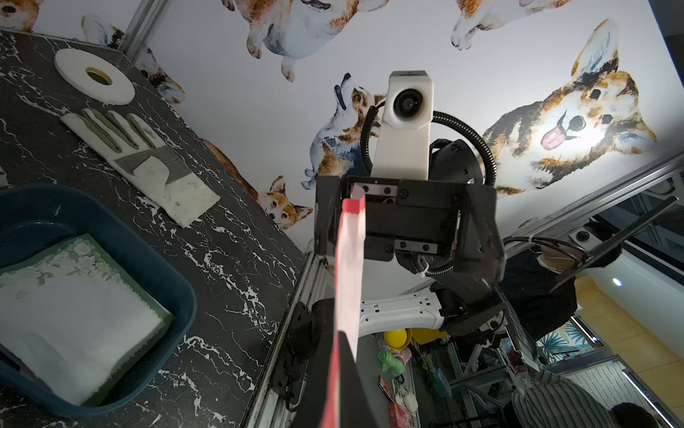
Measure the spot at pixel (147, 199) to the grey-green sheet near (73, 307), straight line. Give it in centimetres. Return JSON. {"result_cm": 20.8}
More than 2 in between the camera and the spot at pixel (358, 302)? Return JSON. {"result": true}
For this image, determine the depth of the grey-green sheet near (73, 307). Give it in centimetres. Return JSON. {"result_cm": 28.7}
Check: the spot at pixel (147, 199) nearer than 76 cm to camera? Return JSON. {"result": true}
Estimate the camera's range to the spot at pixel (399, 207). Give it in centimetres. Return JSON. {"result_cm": 20.8}
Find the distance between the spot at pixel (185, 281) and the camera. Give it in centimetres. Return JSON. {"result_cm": 35.7}
